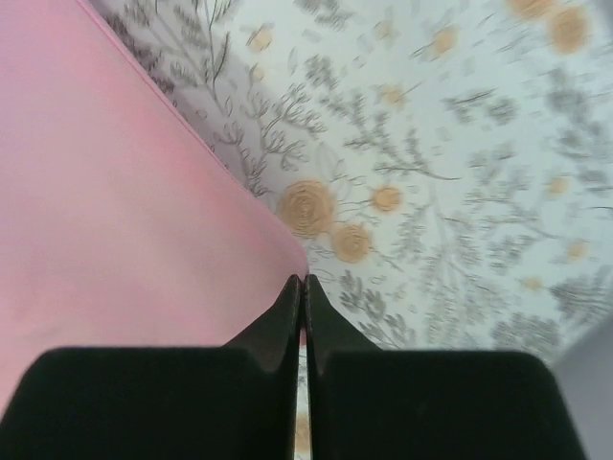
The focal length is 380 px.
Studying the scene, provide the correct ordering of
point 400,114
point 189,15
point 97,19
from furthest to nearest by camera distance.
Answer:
1. point 400,114
2. point 189,15
3. point 97,19

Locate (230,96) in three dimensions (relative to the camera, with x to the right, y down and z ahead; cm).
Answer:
(-4.7, -8.4, 22.8)

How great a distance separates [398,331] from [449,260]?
67mm

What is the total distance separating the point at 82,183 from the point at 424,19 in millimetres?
226

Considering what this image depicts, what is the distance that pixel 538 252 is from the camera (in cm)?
29.1

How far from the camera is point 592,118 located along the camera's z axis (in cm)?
26.8

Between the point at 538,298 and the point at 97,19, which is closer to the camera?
the point at 97,19

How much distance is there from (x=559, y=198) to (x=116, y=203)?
1.006ft

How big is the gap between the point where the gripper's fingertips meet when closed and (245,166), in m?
0.117

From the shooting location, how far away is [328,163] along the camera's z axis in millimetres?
248

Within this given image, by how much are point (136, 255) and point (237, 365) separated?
20.5 centimetres

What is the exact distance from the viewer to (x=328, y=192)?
0.253 m

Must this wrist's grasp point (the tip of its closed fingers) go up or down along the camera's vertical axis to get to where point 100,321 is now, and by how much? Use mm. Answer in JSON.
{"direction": "down", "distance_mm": 34}

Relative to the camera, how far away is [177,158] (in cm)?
20.6

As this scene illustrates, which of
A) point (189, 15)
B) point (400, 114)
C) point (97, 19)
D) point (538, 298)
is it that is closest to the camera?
point (97, 19)

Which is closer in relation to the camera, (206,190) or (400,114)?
(206,190)

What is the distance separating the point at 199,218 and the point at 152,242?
0.103ft

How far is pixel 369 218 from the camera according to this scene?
263mm

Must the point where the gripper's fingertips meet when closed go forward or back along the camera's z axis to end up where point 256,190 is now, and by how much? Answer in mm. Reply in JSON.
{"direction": "forward", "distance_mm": 96}

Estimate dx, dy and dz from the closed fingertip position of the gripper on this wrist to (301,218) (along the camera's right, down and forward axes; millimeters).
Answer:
(-2, -29, 106)

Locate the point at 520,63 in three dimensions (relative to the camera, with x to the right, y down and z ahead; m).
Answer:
(0.144, -0.115, 0.250)

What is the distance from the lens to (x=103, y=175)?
0.678ft

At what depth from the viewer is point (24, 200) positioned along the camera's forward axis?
20.8 cm

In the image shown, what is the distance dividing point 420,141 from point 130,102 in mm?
180

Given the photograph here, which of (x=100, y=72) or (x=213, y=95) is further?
(x=213, y=95)

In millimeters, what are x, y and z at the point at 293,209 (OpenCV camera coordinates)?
(-9, -17, 253)

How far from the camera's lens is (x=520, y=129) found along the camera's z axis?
0.262m
